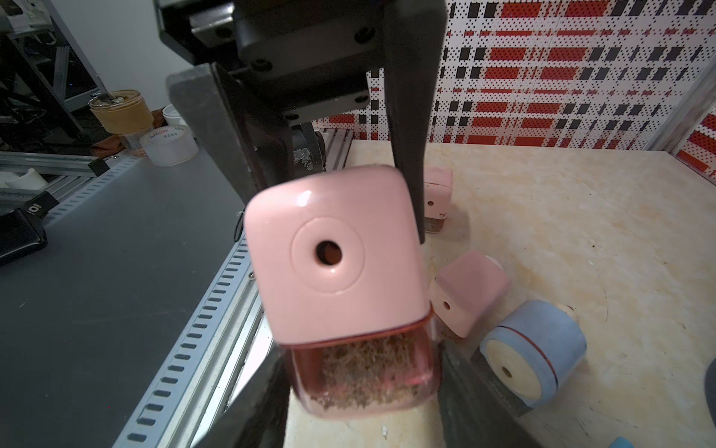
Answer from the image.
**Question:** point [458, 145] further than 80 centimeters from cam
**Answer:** No.

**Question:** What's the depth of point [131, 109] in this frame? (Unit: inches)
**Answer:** 21.2 inches.

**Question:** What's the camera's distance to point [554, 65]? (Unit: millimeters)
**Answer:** 525 millimeters.

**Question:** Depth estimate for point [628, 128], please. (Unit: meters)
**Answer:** 0.587 meters.

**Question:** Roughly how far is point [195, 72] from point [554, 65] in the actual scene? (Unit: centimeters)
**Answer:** 68.7 centimeters.

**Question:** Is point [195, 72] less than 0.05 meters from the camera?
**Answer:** No.

